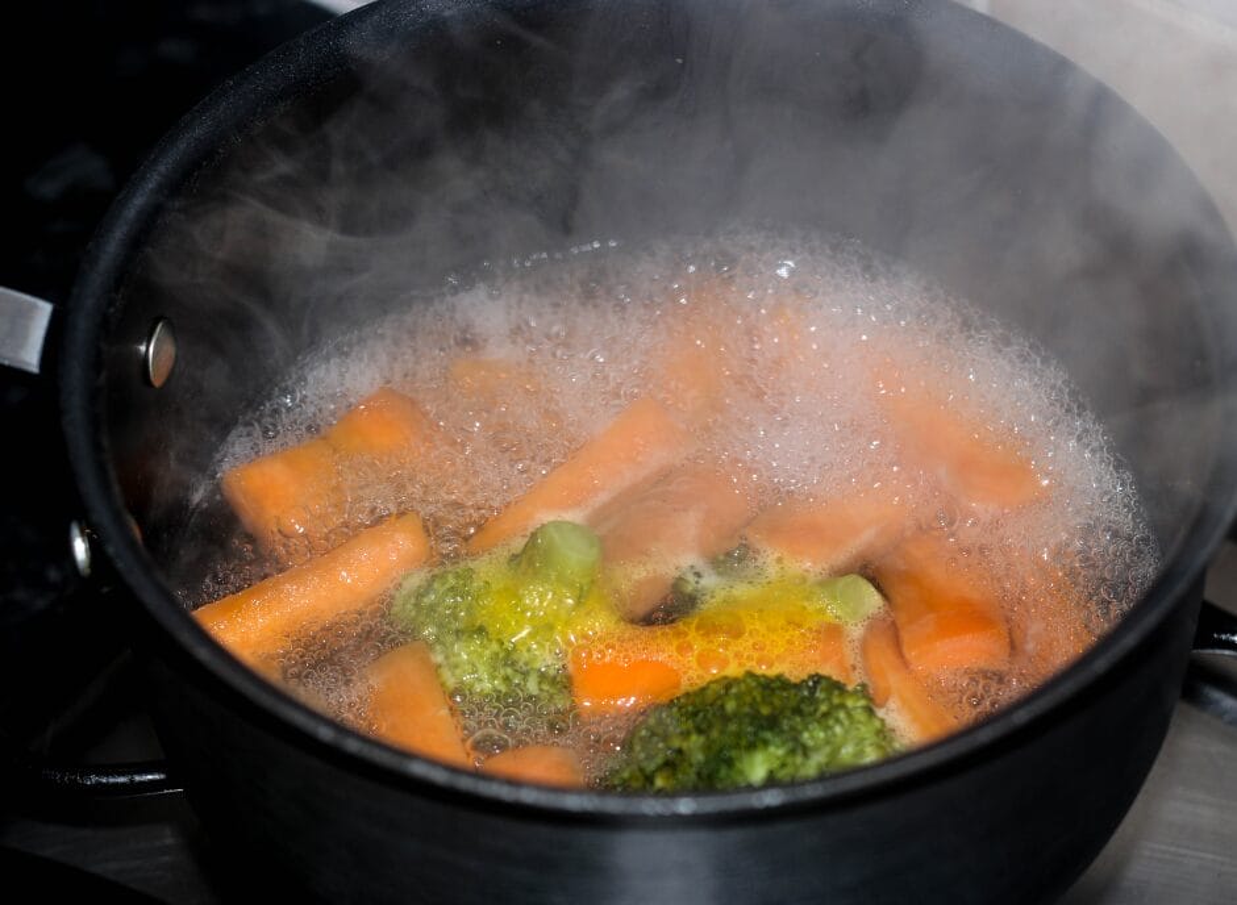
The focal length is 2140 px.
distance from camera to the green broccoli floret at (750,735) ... 37 cm
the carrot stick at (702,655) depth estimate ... 40 cm
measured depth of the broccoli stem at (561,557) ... 41 cm
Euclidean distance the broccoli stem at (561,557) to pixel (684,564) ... 4 cm
